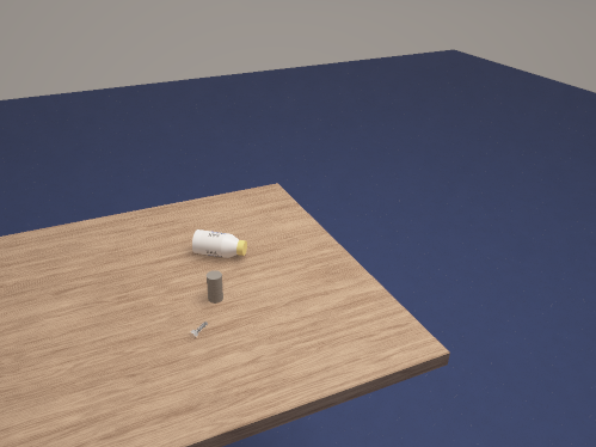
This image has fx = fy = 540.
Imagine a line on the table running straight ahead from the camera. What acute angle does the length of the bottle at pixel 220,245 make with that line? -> 78 deg
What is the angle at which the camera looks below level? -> 30 deg
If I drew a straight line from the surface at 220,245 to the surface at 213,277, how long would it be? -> 13.2 centimetres
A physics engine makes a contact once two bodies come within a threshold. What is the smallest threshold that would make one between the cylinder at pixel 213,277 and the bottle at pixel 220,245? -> 10.3 centimetres
